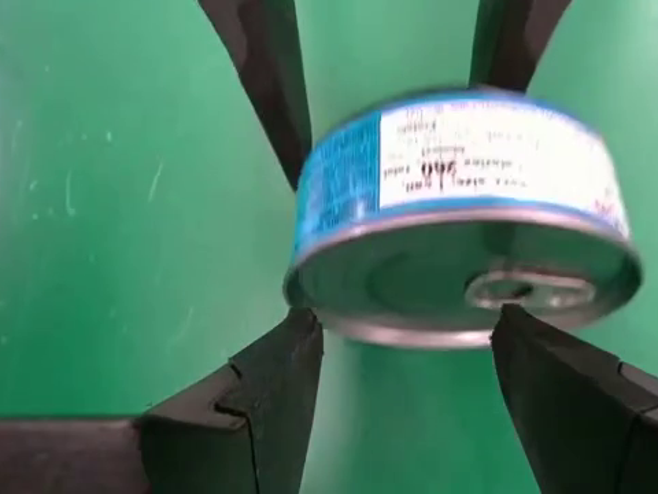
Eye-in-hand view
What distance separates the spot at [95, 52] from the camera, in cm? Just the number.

24.4

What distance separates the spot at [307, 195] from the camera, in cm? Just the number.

10.4

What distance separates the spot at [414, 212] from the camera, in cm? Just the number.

8.4

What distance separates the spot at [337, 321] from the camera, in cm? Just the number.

12.9

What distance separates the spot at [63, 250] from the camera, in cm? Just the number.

19.4

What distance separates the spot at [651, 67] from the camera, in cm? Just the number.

18.7

